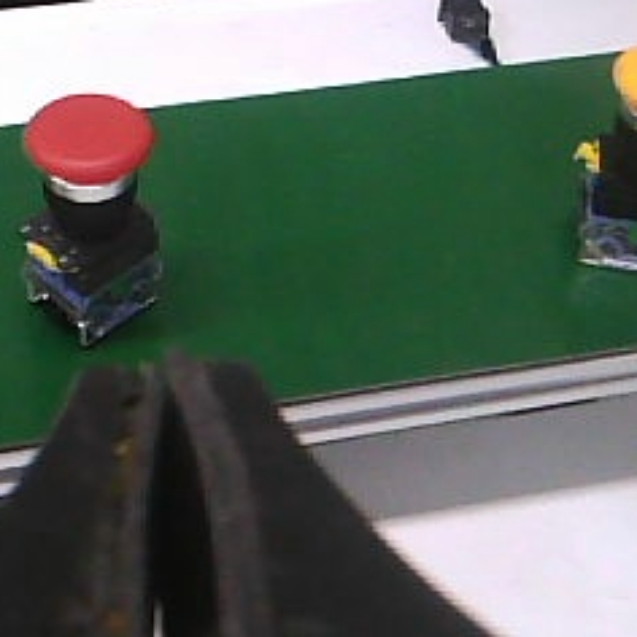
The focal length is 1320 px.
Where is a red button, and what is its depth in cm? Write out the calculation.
Location: (85, 139)
Endpoints: (25, 140), (152, 140)
Apparent span = 152 - 25 = 127 px
Physical span ≈ 3.7 cm
Depth = focal length * physical span / apparent span = 1320 * 3.7 / 127 = 38.5 cm
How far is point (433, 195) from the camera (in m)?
0.476
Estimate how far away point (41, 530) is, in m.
0.086
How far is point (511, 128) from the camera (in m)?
0.504
